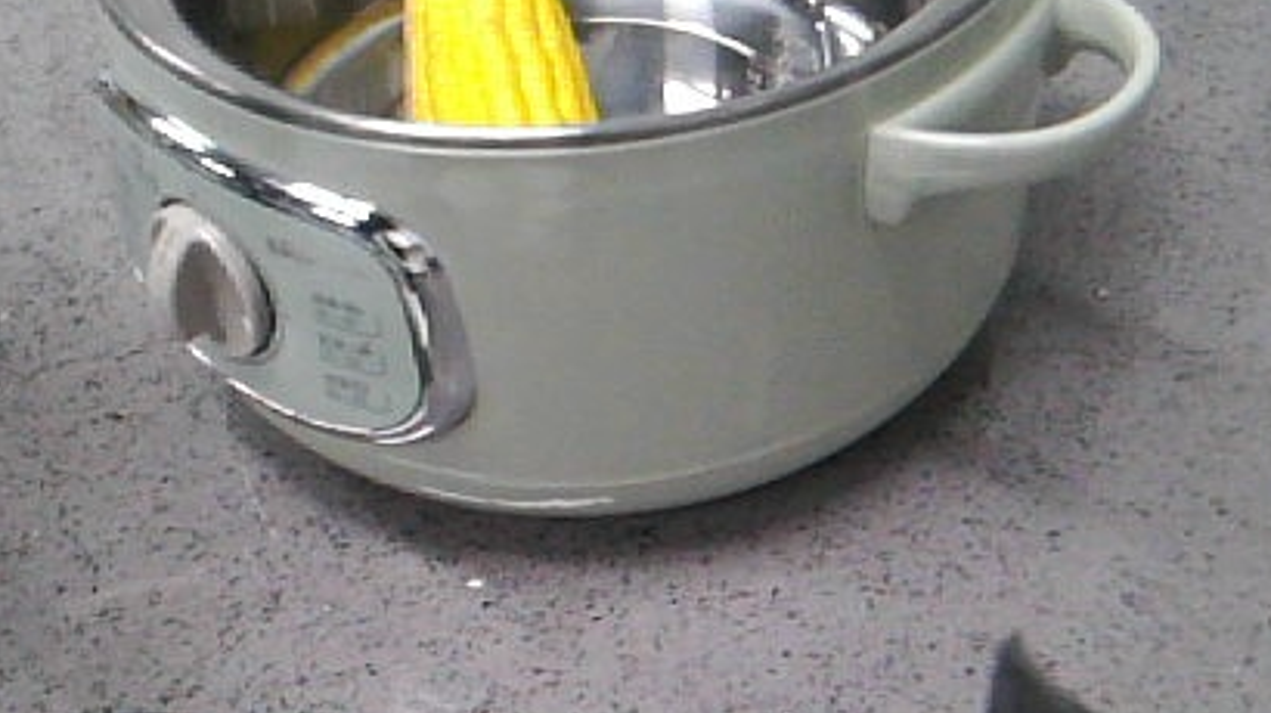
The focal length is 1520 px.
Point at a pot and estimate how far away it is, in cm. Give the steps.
Location: (630, 305)
Edge pixels: (103, 102), (1148, 102)
Apparent size = 1148 - 103 = 1045 px
Actual size ~ 23.2 cm
Distance = focal length * actual size / apparent size = 1520 * 23.2 / 1045 = 33.7 cm
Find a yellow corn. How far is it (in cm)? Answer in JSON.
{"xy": [485, 23], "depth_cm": 40.7}
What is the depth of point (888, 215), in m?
0.328
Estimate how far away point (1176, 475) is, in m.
0.401
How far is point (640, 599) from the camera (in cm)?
38.6
